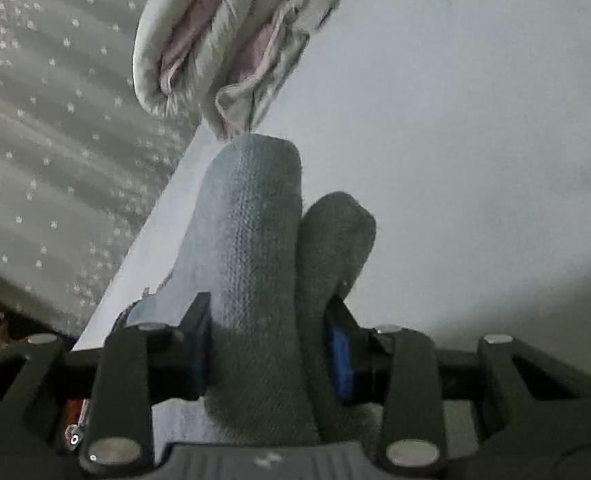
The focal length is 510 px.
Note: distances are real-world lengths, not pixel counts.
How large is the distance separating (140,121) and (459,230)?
6.847 feet

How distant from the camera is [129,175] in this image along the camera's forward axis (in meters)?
2.197

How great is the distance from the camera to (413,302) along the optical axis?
0.330 metres

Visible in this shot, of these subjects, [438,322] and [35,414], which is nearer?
[35,414]

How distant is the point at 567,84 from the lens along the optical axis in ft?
0.883

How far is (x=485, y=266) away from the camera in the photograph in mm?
285

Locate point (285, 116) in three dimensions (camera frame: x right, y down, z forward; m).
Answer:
(-0.015, -0.184, 0.744)

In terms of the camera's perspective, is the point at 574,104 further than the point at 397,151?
No

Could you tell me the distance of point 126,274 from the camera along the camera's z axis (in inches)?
52.60

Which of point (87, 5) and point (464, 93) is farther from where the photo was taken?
point (87, 5)

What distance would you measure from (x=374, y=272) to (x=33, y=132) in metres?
2.136

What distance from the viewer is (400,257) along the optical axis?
362 millimetres

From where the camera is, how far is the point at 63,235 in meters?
2.228

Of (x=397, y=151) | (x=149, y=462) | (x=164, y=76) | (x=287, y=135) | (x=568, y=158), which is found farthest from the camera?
(x=164, y=76)

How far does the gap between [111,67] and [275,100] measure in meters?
1.578

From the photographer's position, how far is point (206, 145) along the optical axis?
46.55 inches

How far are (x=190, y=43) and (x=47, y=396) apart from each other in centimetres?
83.0

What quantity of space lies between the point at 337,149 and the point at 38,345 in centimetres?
47.0

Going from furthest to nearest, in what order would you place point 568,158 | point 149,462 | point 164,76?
1. point 164,76
2. point 568,158
3. point 149,462

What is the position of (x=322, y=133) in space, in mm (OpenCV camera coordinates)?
(32, -125, 591)

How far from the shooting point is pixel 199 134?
1.329 metres

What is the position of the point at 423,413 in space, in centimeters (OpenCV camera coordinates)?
(1.9, 2.6, 7.1)

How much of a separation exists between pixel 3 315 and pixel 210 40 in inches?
82.87
